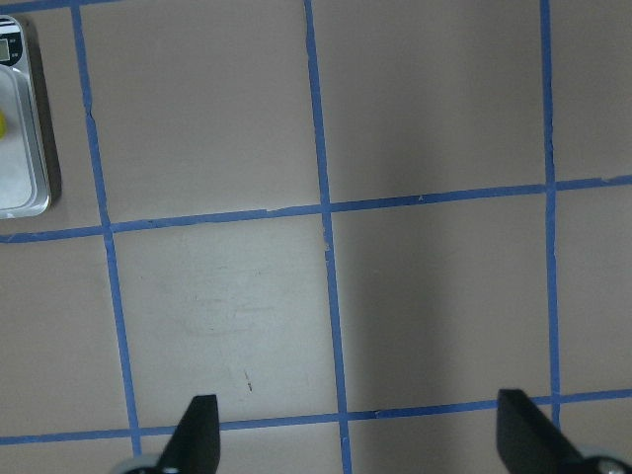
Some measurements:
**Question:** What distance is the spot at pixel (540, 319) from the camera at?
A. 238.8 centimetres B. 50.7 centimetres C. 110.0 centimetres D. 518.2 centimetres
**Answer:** B

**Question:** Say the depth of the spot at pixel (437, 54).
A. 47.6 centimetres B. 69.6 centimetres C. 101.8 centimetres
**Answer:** A

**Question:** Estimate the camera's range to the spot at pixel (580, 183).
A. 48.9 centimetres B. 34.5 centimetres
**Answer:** A

